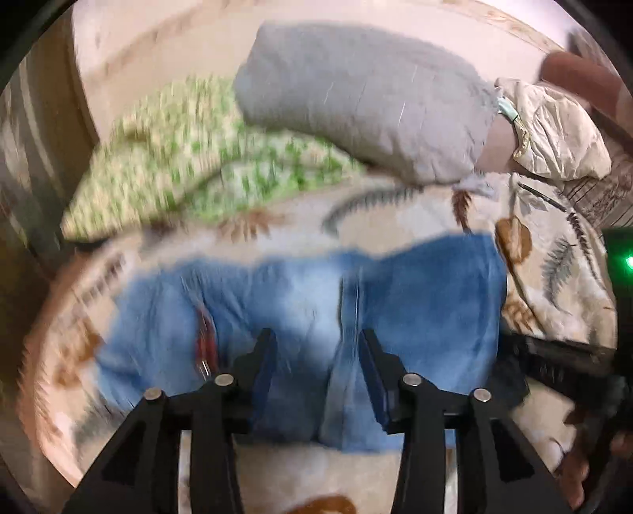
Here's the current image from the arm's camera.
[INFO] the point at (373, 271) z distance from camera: 20.7 cm
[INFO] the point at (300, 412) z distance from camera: 15.8 cm
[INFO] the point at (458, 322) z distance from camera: 16.1 cm
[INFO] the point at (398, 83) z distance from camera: 33.4 cm
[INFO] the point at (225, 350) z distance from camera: 18.0 cm
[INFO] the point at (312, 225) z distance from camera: 35.5 cm
